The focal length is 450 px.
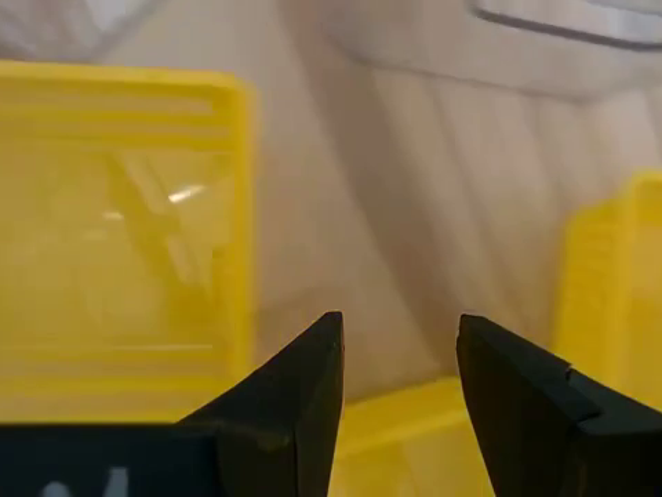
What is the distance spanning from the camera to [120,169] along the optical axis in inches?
7.40

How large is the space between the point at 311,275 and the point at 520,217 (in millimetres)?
97

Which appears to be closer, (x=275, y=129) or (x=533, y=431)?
(x=533, y=431)

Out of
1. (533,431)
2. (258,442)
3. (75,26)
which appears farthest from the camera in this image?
(75,26)

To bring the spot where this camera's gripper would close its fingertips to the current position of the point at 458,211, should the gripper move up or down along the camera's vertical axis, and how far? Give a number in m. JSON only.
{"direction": "up", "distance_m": 0.035}

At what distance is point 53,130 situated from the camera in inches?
7.31

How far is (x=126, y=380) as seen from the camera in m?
0.194

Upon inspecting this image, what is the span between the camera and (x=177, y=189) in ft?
0.622

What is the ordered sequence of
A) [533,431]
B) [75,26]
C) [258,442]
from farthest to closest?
[75,26] > [533,431] > [258,442]

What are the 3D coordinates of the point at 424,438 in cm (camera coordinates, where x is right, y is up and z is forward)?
(4.3, -8.6, 20.1)

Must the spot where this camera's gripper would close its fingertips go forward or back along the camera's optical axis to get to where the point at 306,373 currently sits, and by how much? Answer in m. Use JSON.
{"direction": "back", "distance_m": 0.035}

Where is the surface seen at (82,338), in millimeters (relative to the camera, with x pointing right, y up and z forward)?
(-102, -37, 192)

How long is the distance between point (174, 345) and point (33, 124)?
104mm

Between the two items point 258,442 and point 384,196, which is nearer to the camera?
point 258,442

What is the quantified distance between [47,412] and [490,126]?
8.81 inches

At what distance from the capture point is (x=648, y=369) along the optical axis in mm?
201

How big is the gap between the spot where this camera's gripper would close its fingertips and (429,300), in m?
0.093

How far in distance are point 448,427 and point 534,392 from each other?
147mm

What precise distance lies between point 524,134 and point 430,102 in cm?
4.5

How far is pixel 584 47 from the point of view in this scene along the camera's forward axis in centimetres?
19.2

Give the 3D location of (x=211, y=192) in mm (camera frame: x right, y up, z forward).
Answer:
(-49, 23, 191)

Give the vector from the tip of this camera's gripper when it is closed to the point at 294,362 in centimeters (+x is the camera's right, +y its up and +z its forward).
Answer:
(-2.5, 0.0, -3.1)

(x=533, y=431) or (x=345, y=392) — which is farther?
(x=345, y=392)

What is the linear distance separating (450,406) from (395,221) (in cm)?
8.6

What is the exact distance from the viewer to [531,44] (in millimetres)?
191

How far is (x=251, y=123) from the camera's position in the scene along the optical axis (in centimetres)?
18.9

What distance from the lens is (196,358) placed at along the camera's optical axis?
19.4 cm
